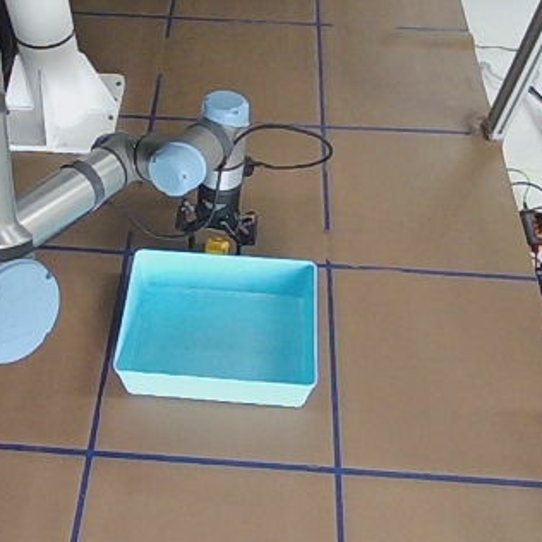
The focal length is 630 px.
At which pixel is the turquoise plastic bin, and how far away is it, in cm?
(227, 328), 114.9 cm
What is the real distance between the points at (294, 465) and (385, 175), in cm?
68.5
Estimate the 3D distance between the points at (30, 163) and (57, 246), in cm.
24.7
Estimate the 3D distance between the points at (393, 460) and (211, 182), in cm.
53.9
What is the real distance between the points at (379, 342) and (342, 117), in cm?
59.5
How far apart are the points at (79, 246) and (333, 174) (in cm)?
56.6
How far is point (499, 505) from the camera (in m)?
0.978
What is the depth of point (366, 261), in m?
1.244
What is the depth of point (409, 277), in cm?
122.4
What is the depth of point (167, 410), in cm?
106.4
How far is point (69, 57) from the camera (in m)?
1.324
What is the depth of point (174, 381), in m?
1.023
